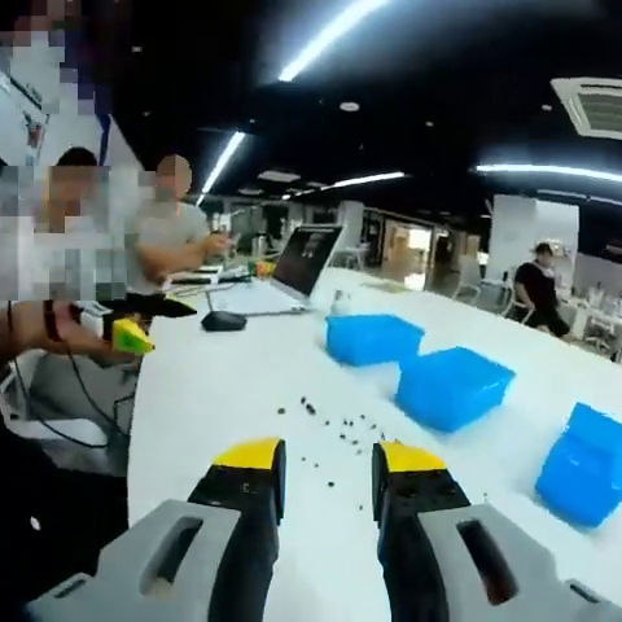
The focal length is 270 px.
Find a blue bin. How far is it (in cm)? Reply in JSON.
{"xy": [360, 340], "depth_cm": 43.7}
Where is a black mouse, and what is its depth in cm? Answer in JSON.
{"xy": [219, 320], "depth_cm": 52.9}
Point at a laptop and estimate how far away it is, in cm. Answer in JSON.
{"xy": [285, 294], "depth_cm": 82.9}
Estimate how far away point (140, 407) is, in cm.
25.8
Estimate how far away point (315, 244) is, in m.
0.80
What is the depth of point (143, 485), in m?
0.16
